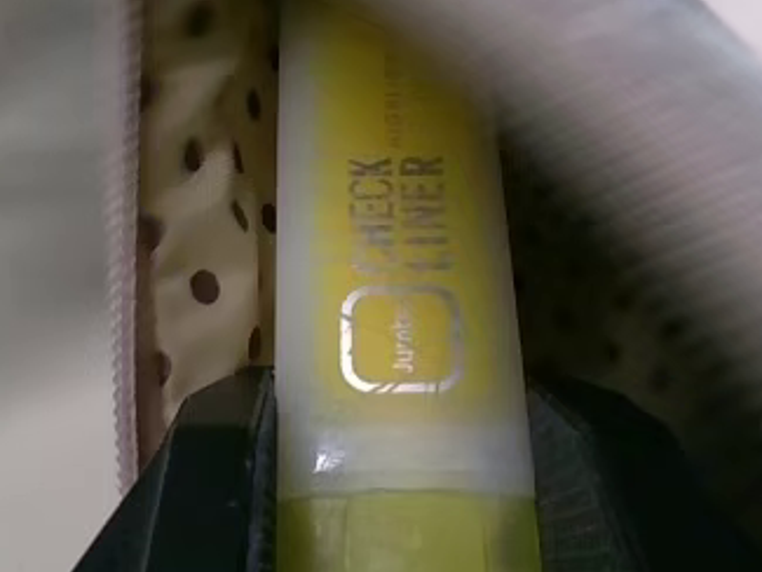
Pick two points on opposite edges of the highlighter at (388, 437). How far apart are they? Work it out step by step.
Actual span ≈ 2.3 cm
Opposite edges: (280, 437), (528, 437)
Apparent span = 528 - 280 = 248 px
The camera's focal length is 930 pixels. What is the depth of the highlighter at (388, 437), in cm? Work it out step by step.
Depth = focal length * actual span / apparent span = 930 * 2.3 / 248 = 8.6 cm
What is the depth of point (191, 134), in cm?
10.1
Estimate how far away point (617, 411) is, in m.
0.082
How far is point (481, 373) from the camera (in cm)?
8.9
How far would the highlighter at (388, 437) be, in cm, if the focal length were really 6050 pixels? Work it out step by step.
Depth = focal length * actual span / apparent span = 6050 * 2.3 / 248 = 56.1 cm
